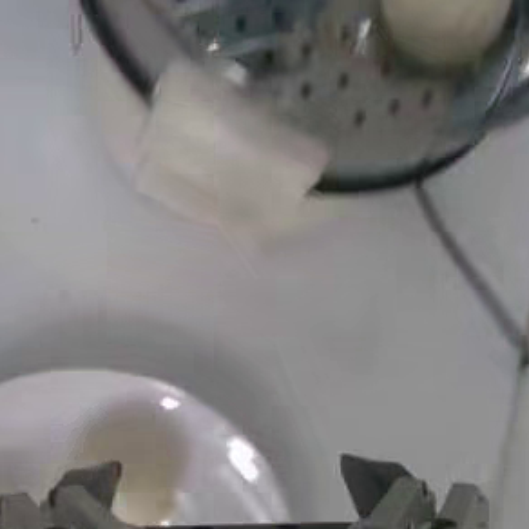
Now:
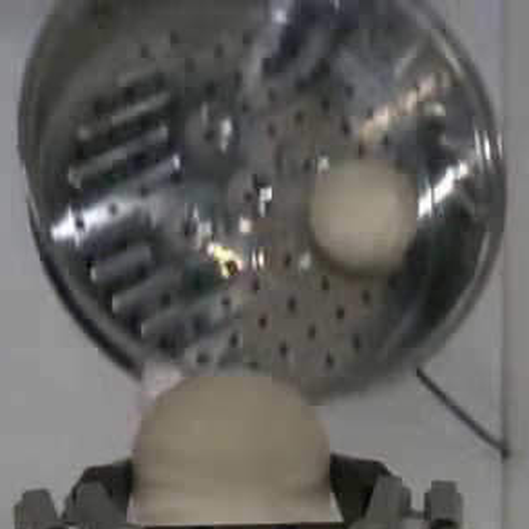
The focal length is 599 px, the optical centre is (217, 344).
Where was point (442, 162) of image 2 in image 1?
out of view
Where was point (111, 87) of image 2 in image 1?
out of view
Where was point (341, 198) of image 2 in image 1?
out of view
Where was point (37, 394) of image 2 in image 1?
[24, 172]
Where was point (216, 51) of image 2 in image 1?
out of view
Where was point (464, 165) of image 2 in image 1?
out of view
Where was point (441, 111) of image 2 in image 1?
out of view
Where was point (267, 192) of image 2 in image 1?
out of view
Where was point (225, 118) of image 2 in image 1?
out of view
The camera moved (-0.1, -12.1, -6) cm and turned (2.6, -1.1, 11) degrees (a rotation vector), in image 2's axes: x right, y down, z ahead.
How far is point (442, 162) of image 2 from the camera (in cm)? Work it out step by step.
In image 1: out of view, so can't triangulate
Depth by eye ~ 41.2 cm
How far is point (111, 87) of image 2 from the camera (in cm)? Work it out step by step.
In image 1: out of view, so can't triangulate
Depth by eye ~ 41.2 cm
